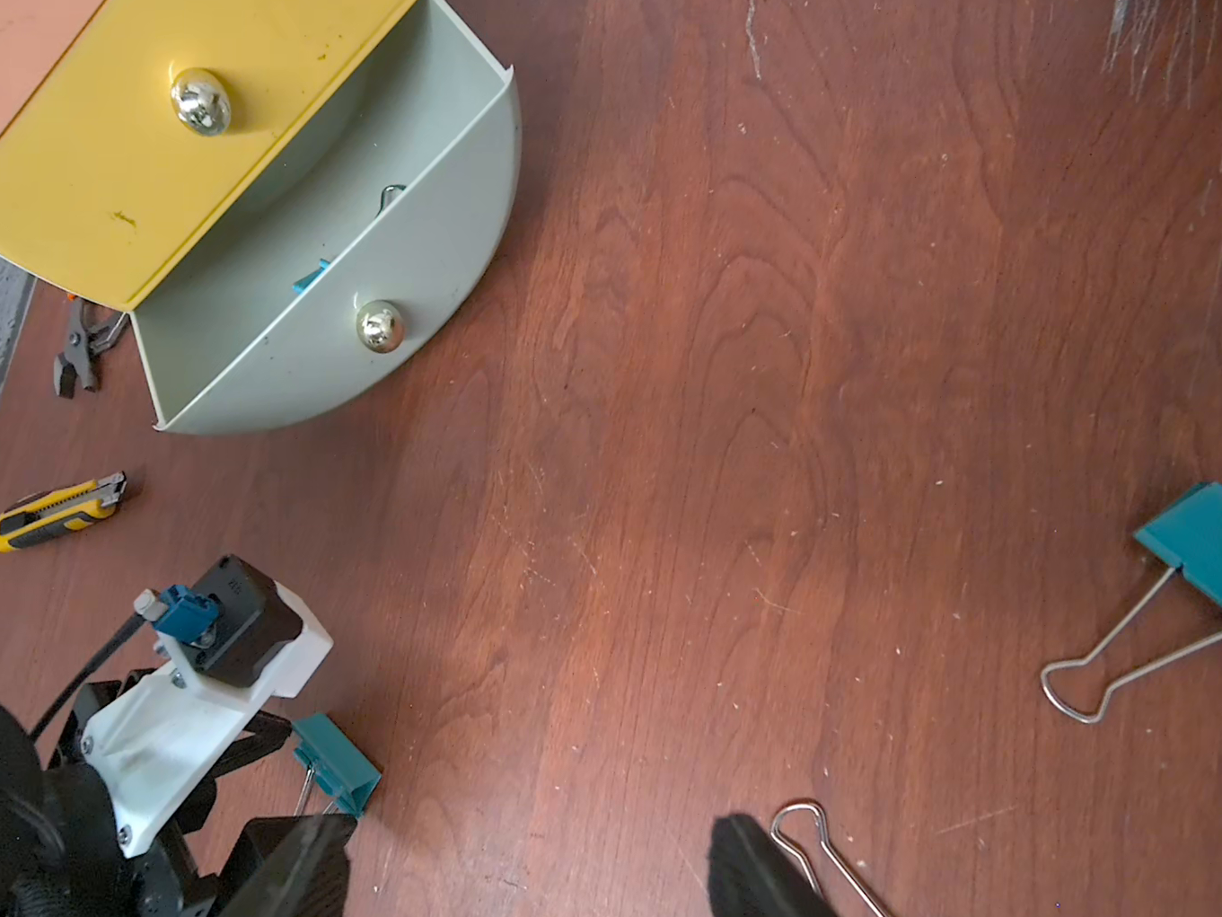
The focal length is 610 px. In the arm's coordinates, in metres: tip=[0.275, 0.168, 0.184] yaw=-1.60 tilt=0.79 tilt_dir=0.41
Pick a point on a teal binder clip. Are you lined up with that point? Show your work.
Teal binder clip: at (1218, 536)
Where the gripper would land if it went straight down: (699, 741)
Gap right in the picture ≈ 0.168 m
Gap up in the picture ≈ 0.067 m
Picture right, in the arm's axes = (cos(yaw), sin(yaw)) = (cos(-1.60), sin(-1.60)) = (-0.029, -1.000)
Picture up, in the arm's axes = (-sin(yaw), cos(yaw)) = (1.000, -0.029)
Move = gap right × picture right + gap up × picture up = 0.168 × (-0.029, -1.000) + 0.067 × (1.000, -0.029) = (0.062, -0.170) m
Target = tip + move = (0.275, 0.168) + (0.062, -0.170) = (0.337, -0.002) m
Length of the move = √(0.062² + (-0.170)²) = 0.181 m
Lined up (within 0.02 m)? 0.181 ≥ 0.02, so no
